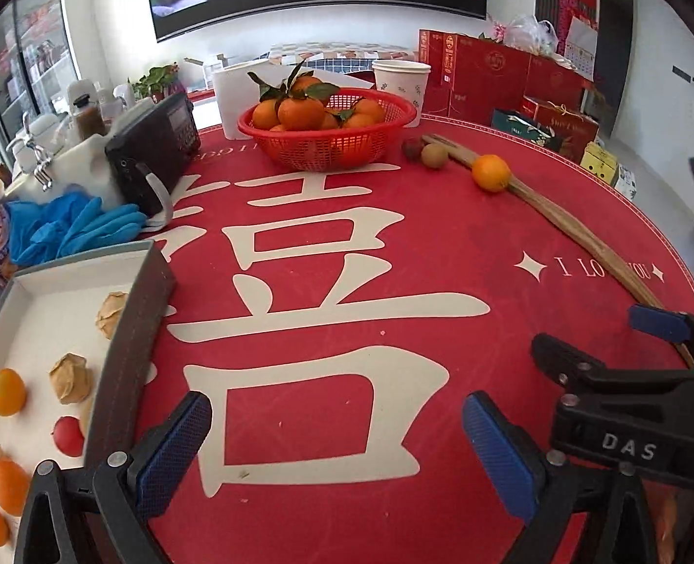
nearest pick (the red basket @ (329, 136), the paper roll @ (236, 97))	red basket
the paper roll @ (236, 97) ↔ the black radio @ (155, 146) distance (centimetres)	12.9
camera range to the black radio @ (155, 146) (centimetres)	22.2
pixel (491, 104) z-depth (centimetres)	110.9
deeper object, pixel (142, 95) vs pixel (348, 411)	pixel (142, 95)
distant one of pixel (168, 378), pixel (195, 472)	pixel (168, 378)
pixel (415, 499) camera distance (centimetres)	9.8
